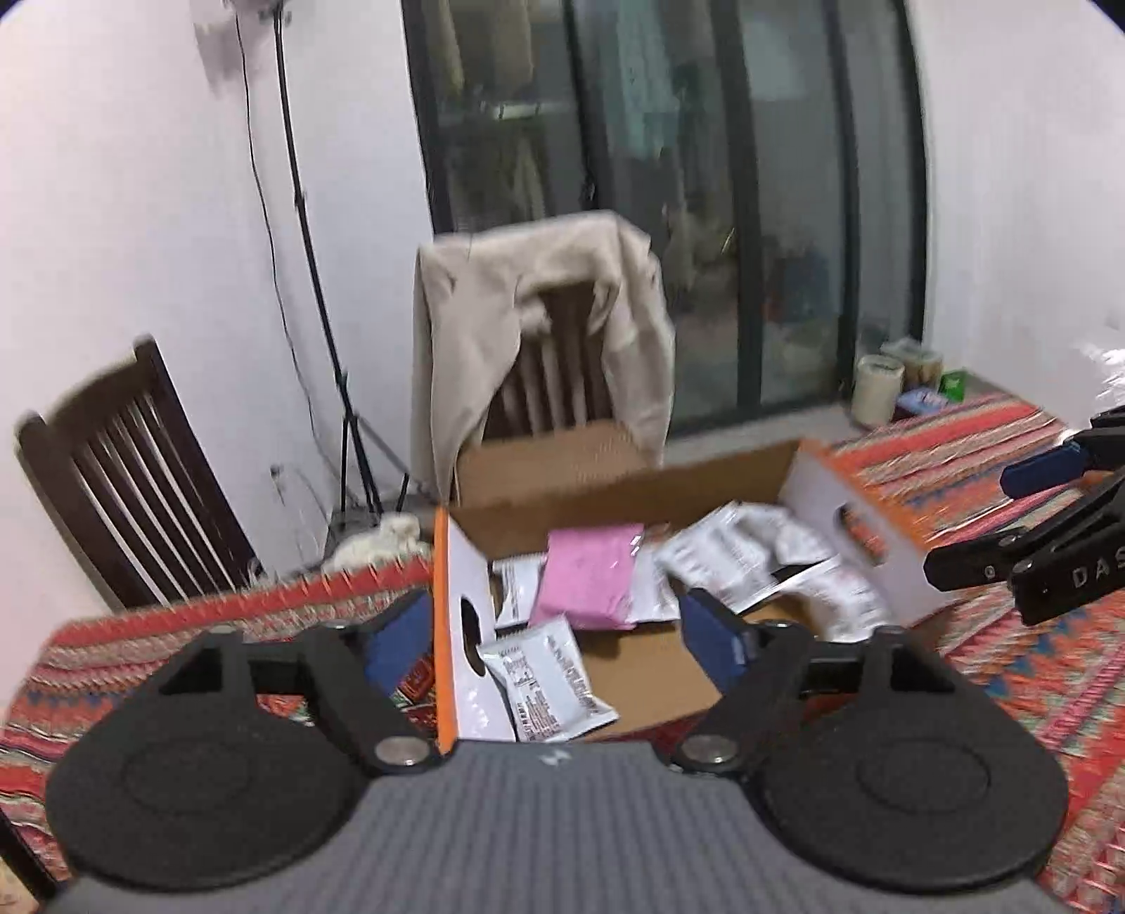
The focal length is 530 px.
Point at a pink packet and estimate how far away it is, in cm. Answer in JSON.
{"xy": [588, 576], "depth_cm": 36.9}
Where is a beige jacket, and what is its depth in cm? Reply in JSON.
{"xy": [474, 283], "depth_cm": 98.1}
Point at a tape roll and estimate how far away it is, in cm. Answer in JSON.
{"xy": [877, 372], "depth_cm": 185.9}
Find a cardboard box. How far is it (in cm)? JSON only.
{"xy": [642, 671], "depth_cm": 33.2}
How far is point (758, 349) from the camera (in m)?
2.03
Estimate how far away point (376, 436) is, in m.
1.64
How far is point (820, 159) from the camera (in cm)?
171.9
